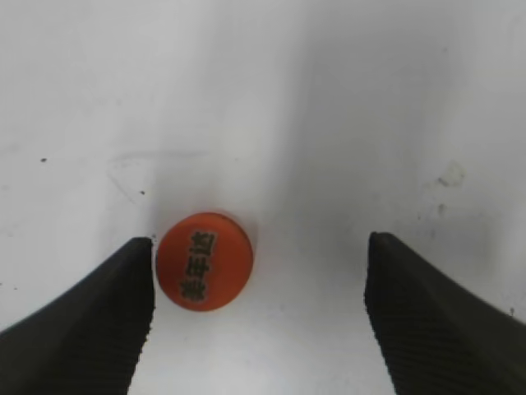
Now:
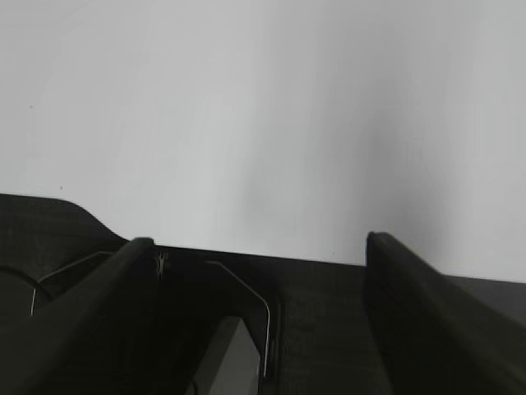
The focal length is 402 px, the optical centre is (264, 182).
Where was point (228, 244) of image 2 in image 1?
out of view
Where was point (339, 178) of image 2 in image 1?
out of view
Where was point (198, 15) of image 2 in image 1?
out of view
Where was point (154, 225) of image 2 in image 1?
out of view
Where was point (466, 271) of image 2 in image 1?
out of view
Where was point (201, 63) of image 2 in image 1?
out of view
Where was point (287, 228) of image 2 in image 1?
out of view
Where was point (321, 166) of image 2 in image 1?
out of view
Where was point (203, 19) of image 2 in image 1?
out of view
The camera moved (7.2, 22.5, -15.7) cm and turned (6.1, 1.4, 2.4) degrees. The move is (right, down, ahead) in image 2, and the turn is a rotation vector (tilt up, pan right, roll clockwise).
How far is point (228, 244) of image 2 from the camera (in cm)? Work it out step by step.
In image 1: out of view, so can't triangulate
Depth ~ 27.0 cm
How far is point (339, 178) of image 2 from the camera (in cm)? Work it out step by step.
In image 1: out of view, so can't triangulate
Depth ~ 26.5 cm
